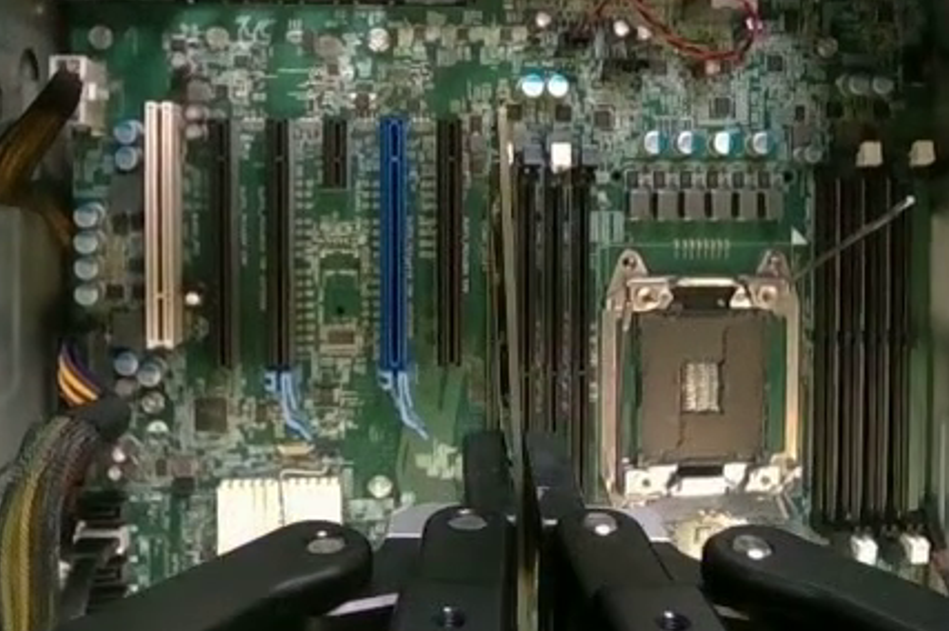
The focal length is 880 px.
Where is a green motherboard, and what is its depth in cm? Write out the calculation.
Pixel: (350, 129)
Opposite edges: (77, 297), (812, 228)
Size in pixels = √((812 - 77)² + (297 - 228)²) = 738 px
True size ≈ 27.5 cm
Depth = focal length · true size / size in pixels = 880 · 27.5 / 738 = 32.8 cm
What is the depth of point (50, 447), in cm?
24.1
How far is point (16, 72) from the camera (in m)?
0.290
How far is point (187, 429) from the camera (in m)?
0.322
